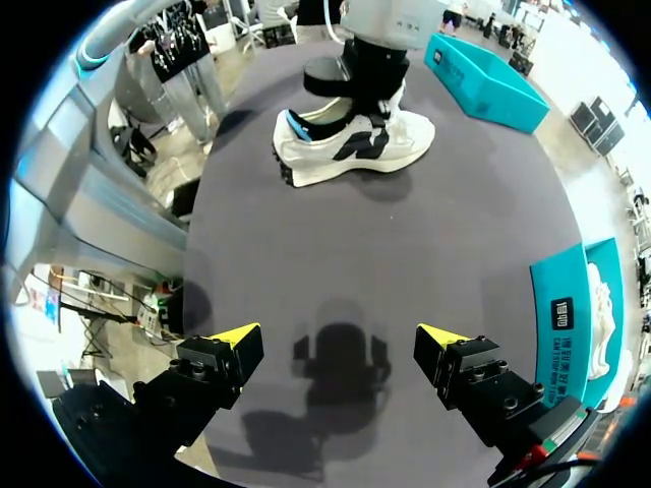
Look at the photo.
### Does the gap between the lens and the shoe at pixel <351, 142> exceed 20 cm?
yes

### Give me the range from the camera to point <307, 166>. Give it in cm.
31.4 cm

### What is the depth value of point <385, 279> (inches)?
11.8 in

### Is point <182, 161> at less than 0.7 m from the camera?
no

